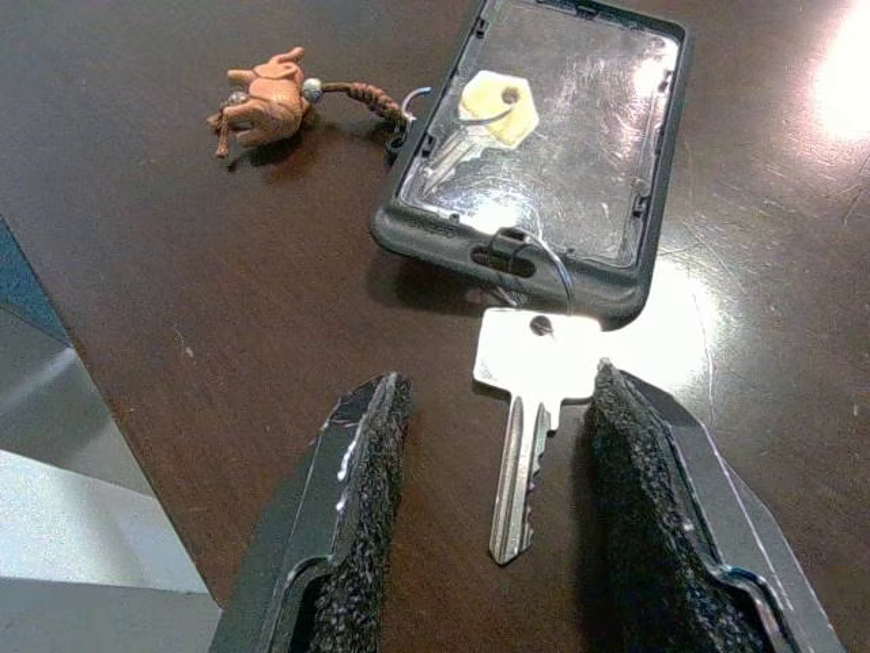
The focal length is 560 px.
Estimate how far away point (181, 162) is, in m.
0.165
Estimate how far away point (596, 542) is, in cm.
10.4
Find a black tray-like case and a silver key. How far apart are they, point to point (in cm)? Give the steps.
Black tray-like case: at (581, 184), depth ≈ 13.6 cm
Silver key: at (538, 357), depth ≈ 12.1 cm
Offset in the image plane ≈ 4.3 cm
Depth offset = 13.6 - 12.1 = 1.5 cm
Total distance = sqrt(offset in the image plane^2 + depth offset^2) = sqrt(4.3^2 + 1.5^2) = 4.6 cm
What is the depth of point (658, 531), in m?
0.073
